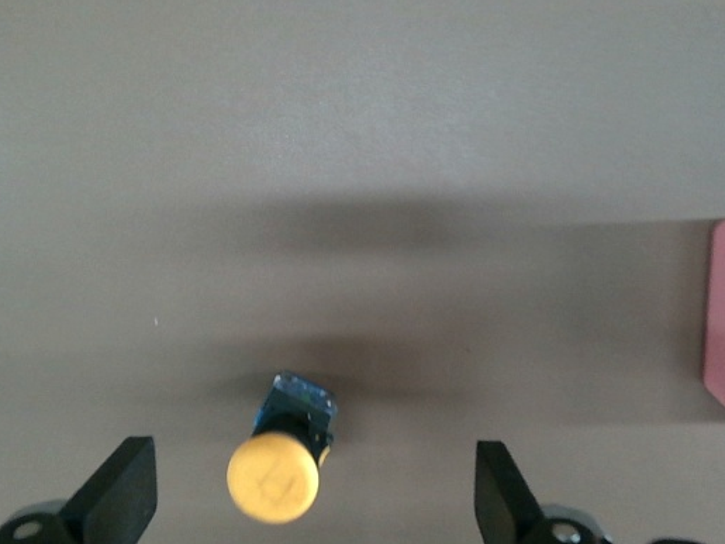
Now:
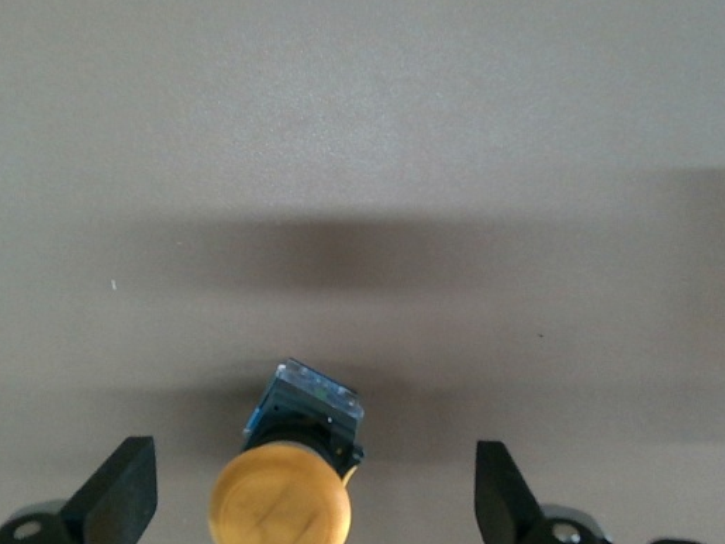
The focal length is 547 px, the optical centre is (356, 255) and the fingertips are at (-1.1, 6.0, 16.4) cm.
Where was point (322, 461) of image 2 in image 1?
[301, 446]
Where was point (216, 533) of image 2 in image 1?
[231, 491]
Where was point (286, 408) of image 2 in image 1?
[279, 408]
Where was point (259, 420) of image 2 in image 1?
[261, 416]
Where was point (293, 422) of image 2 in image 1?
[284, 418]
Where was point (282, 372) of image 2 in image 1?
[278, 383]
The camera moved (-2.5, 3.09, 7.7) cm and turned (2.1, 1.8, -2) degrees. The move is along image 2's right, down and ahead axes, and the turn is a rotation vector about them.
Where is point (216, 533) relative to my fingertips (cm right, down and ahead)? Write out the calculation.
In image 1: (231, 491)
Lens distortion: small
Corrected for the turn = (231, 491) rotated by (-2.1, -1.8, 2) degrees = (202, 512)
Parallax in y = 512 - 533 = -21 px
Pixels from centre = 512 - 255 = 257 px
Depth = (focal length * move down - pixels from centre * move ahead) / parallax = (547 * 3.09 - 257 * 7.7) / (-21) = (1690.23 - 1978.9) / (-21) = -288.67 / (-21) = 13.7 cm
Right of the camera = (x - centre x) * depth / focal length = (216 - 356) * 13.7 / 547 = -3.5 cm
Down from the camera = (y - centre y) * depth / focal length = (533 - 255) * 13.7 / 547 = 7.0 cm
Offset = (right, down, depth) - fingertips = (-3.5, 7.0, 13.7) - (-1.1, 6.0, 16.4) = (-2.4, 1.0, -2.7) cm
Between the fingers? maybe
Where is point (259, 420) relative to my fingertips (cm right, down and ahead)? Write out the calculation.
In image 1: (261, 416)
Lens distortion: small, but the parallax is too slight for a reliable depth
Depth: about 17.9 cm
Right of the camera = (x - centre x) * depth / focal length = (259 - 356) * 17.9 / 547 = -3.2 cm
Down from the camera = (y - centre y) * depth / focal length = (420 - 255) * 17.9 / 547 = 5.4 cm
Offset = (right, down, depth) - fingertips = (-3.2, 5.4, 17.9) - (-1.1, 6.0, 16.4) = (-2.1, -0.6, 1.5) cm
Between the fingers? no
